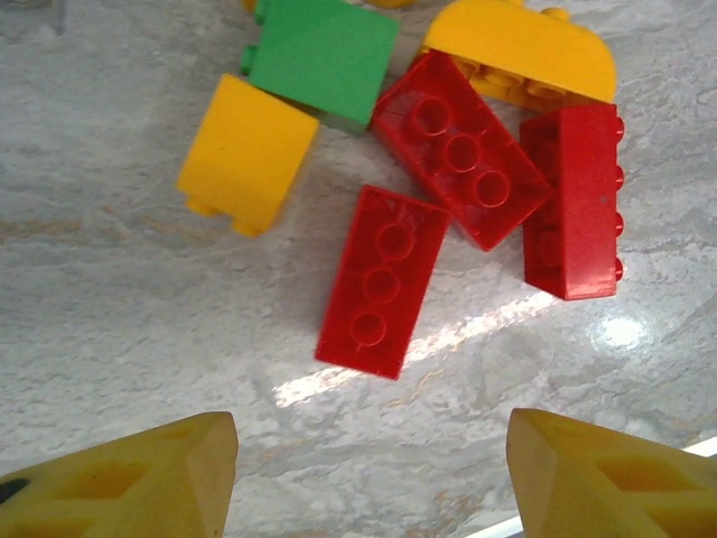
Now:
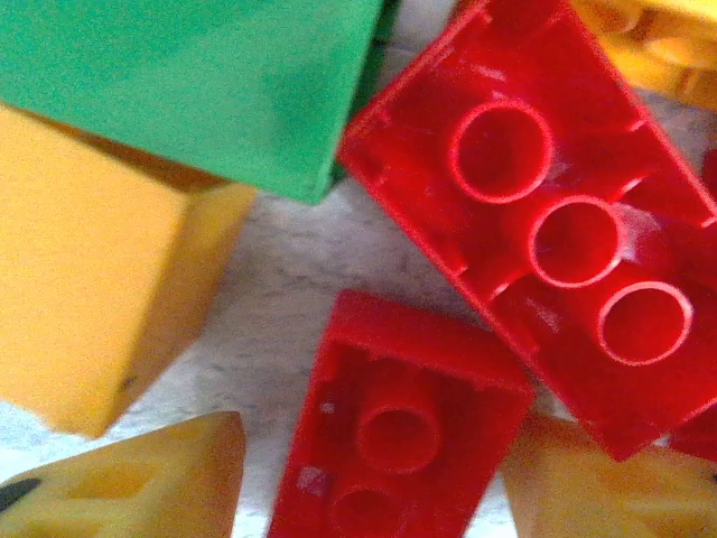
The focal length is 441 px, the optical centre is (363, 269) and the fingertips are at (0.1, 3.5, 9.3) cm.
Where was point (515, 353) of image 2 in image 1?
[443, 200]
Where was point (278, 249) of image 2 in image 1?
[328, 171]
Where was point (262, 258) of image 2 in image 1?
[319, 176]
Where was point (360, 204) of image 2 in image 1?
[368, 149]
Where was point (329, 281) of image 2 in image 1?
[353, 188]
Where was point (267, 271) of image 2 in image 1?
[321, 184]
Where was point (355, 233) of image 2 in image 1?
[365, 163]
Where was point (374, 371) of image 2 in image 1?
[384, 211]
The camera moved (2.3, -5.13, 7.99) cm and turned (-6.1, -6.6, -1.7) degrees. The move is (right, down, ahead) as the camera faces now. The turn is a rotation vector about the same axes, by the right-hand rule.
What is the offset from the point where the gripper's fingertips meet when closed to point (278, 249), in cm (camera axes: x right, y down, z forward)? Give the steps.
Match in image 1: (328, 171)
Lens distortion: small
Without the rotation = (328, 171) rotated by (6.1, 6.6, 1.7) degrees = (382, 120)
Parallax in y = 120 − 249 = -129 px
Pixels from centre = 120 − 269 = -149 px
Depth = (focal length × move down − pixels from centre × move ahead) / parallax = (441 × (-5.13) − (-149) × 7.99) / (-129) = (-2262.33 − (-1190.51)) / (-129) = -1071.82 / (-129) = 8.3 cm
Right of the camera = (x − centre x) × depth / focal length = (278 − 363) × 8.3 / 441 = -1.6 cm
Down from the camera = (y − centre y) × depth / focal length = (249 − 269) × 8.3 / 441 = -0.4 cm
Offset = (right, down, depth) − fingertips = (-1.6, -0.4, 8.3) − (0.1, 3.5, 9.3) = (-1.7, -3.9, -1.0) cm
Between the fingers? no
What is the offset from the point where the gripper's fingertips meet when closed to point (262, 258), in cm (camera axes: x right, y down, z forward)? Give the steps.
Match in image 1: (319, 176)
Lens distortion: small
Without the rotation = (319, 176) rotated by (6.1, 6.6, 1.7) degrees = (373, 126)
Parallax in y = 126 − 258 = -132 px
Pixels from centre = 126 − 269 = -143 px
Depth = (focal length × move down − pixels from centre × move ahead) / parallax = (441 × (-5.13) − (-143) × 7.99) / (-132) = (-2262.33 − (-1142.57)) / (-132) = -1119.76 / (-132) = 8.5 cm
Right of the camera = (x − centre x) × depth / focal length = (262 − 363) × 8.5 / 441 = -1.9 cm
Down from the camera = (y − centre y) × depth / focal length = (258 − 269) × 8.5 / 441 = -0.2 cm
Offset = (right, down, depth) − fingertips = (-1.9, -0.2, 8.5) − (0.1, 3.5, 9.3) = (-2.0, -3.7, -0.8) cm
Between the fingers? no
